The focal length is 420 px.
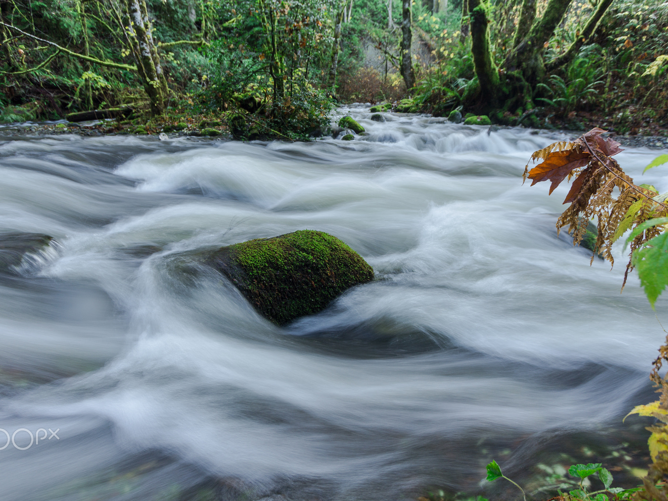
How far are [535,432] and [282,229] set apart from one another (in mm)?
3271

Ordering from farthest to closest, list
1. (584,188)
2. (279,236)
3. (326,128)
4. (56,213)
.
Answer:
(326,128)
(56,213)
(279,236)
(584,188)

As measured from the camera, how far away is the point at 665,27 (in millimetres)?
8970

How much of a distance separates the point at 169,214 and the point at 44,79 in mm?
10225

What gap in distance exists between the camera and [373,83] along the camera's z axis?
18827 millimetres

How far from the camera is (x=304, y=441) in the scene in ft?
5.55

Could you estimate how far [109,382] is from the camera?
6.61ft

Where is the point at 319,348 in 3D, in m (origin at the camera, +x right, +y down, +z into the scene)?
(-0.09, 0.60, 2.61)

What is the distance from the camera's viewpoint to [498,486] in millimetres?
1230

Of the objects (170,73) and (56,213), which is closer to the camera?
(56,213)

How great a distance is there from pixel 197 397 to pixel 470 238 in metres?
3.32

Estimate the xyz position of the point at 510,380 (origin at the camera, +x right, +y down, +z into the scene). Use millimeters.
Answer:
(929, 684, 2265)

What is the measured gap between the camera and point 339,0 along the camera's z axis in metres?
11.9

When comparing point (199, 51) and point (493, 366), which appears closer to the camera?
point (493, 366)

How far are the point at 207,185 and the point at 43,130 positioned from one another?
5.80 m

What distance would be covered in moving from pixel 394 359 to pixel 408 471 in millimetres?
1074

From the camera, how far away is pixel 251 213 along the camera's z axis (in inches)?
194

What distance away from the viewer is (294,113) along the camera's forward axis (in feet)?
26.9

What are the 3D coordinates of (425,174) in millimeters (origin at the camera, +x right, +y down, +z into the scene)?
(1445, -1205, 6761)

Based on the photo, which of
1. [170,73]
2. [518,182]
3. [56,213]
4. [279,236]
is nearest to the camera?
[279,236]

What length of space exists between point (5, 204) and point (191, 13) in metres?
13.4

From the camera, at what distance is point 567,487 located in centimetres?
117
